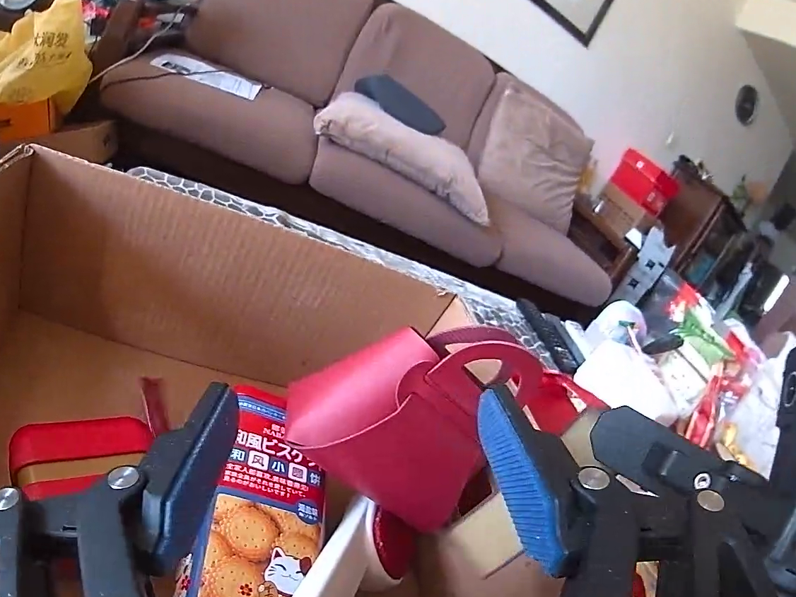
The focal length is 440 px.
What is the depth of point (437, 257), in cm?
128.1
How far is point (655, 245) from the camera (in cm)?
193.2
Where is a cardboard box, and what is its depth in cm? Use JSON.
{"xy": [92, 279], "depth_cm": 27.7}
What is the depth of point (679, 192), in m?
2.190
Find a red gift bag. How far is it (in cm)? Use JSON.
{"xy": [387, 416], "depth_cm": 20.7}
